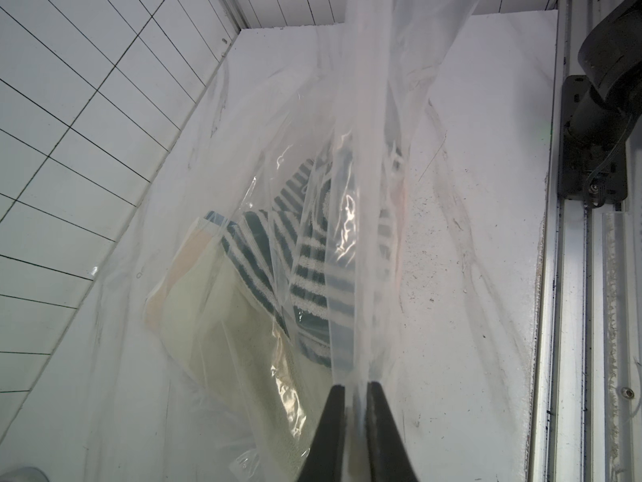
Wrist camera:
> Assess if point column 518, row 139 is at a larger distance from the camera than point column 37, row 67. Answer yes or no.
No.
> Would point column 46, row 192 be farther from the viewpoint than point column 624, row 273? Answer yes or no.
Yes.
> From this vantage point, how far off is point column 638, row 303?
26.1 cm.
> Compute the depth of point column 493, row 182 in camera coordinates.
35.8 cm.
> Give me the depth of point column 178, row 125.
64.4 cm.
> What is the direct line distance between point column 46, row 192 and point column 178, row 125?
26.5 cm.
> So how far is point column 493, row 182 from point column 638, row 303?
19.8 cm.
